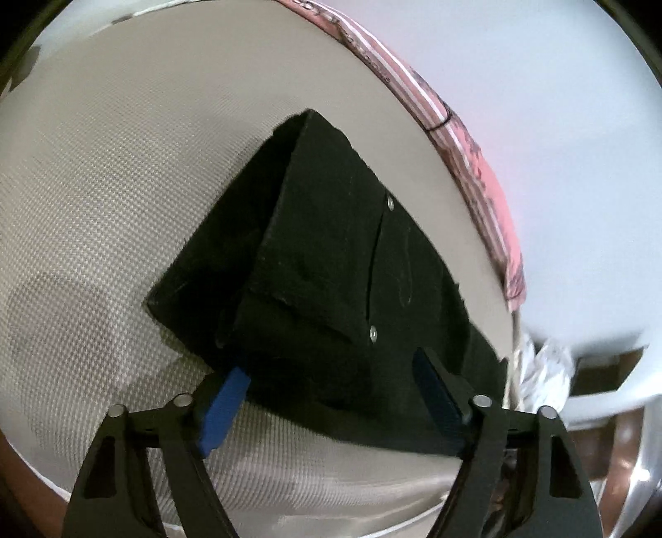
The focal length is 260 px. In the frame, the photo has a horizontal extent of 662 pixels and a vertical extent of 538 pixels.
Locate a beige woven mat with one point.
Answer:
(104,186)

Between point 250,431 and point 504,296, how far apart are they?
0.81 metres

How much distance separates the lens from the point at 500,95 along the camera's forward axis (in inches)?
15.10

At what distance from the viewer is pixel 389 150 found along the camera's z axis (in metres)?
0.30

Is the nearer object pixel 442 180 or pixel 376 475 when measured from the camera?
pixel 376 475

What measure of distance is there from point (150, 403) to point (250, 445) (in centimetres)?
6.9

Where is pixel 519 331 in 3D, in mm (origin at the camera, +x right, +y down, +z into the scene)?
(716, 201, 773)

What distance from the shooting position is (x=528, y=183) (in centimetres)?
52.8

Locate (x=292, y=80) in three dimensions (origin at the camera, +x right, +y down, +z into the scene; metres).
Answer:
(-0.043, -0.215, 0.211)

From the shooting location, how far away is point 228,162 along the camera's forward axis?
159 mm

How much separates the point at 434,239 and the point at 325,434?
0.959 feet

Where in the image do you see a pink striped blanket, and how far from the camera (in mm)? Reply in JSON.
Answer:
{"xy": [476, 166], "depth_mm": 417}

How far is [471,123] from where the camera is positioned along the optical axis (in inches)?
19.09

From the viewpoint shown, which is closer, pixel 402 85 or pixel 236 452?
pixel 236 452

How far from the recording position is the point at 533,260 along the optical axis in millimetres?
719

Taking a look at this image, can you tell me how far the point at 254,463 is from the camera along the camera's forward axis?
0.13 m

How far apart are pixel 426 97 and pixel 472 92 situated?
0.713 feet

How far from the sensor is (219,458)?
11.8 centimetres

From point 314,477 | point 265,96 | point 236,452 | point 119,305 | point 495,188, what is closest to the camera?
point 119,305
